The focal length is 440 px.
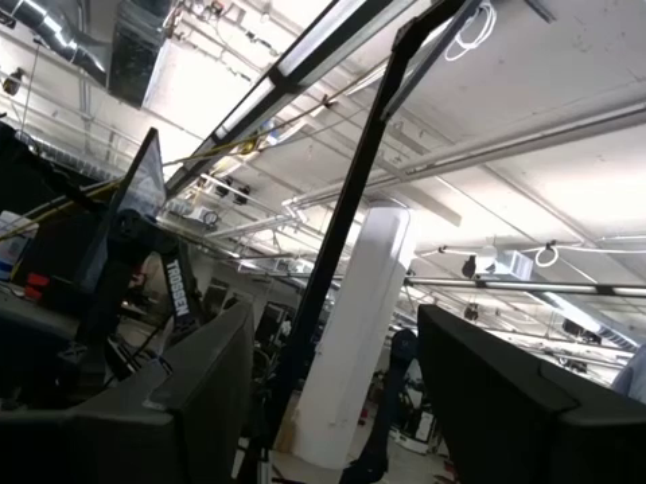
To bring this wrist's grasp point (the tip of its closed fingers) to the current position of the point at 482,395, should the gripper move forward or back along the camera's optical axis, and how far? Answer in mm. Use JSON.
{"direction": "back", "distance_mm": 35}

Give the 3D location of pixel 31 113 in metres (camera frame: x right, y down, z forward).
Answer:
(-2.100, -0.927, 2.995)

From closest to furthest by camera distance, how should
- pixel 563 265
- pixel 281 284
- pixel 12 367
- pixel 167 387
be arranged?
pixel 167 387
pixel 12 367
pixel 563 265
pixel 281 284

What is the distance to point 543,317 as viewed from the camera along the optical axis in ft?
11.37

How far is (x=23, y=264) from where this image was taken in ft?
2.55

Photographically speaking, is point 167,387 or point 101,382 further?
point 101,382

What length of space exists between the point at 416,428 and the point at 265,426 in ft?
9.08

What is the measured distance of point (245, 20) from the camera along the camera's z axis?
2003mm

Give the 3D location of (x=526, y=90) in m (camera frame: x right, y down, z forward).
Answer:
(0.859, -0.641, 1.896)

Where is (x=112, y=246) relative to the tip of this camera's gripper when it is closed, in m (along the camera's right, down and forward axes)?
(-0.341, -0.012, 0.567)

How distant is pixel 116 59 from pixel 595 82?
2229mm

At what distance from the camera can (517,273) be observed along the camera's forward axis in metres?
2.81

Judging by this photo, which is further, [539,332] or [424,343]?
[539,332]

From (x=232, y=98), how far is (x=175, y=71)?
13.92 inches

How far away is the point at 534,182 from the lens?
2382 mm

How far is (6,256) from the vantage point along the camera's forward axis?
0.75 m

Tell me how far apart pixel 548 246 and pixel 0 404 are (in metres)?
2.86

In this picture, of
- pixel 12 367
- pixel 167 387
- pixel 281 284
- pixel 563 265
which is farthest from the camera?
pixel 281 284

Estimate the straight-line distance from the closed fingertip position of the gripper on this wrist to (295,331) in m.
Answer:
0.57

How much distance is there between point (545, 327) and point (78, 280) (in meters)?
3.52

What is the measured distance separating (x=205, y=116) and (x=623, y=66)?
2130mm

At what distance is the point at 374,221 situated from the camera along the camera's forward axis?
2.76 m

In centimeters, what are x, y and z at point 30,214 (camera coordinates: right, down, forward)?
(-53.8, -5.1, 76.3)

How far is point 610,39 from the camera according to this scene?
1600mm

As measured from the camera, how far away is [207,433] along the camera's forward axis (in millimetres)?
66

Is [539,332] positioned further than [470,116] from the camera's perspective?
Yes

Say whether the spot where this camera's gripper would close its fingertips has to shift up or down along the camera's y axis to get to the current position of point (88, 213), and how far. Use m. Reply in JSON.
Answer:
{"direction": "up", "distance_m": 0.077}
